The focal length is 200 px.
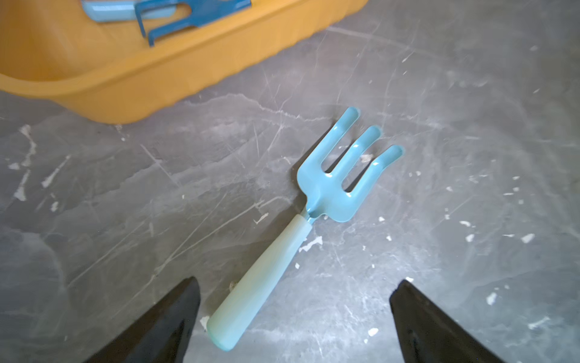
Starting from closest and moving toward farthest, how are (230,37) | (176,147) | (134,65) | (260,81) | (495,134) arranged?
(134,65) → (230,37) → (176,147) → (260,81) → (495,134)

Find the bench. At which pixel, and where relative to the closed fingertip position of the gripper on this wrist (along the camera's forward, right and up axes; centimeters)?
(471, 94), offset (15.3, 22.0, 14.4)

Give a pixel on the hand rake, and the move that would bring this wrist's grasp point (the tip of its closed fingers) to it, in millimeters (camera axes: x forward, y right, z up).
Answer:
(313, 214), offset (89, 20, 18)

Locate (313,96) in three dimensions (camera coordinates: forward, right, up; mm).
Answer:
(215, 23, 79)

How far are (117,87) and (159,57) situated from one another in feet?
0.113

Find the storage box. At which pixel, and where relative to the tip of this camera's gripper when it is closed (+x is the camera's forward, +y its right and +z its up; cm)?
(156,81), offset (5.4, -10.0, 11.6)

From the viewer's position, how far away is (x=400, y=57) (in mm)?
245

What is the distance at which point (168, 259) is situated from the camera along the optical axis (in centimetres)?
16.3

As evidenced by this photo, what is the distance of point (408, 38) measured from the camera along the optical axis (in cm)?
25.4

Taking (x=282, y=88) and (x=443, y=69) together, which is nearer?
(x=282, y=88)

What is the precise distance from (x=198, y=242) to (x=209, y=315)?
5.3cm

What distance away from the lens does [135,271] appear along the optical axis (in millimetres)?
158

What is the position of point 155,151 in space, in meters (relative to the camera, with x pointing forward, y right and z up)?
(0.180, -0.121, 0.021)

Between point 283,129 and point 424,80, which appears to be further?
point 424,80

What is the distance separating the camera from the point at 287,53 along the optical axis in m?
0.222

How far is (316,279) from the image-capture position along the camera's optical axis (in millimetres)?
176

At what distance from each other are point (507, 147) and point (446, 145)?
0.270 ft

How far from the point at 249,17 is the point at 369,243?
20.1 cm

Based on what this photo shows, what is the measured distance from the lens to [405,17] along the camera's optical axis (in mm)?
261

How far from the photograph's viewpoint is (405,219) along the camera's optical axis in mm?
200
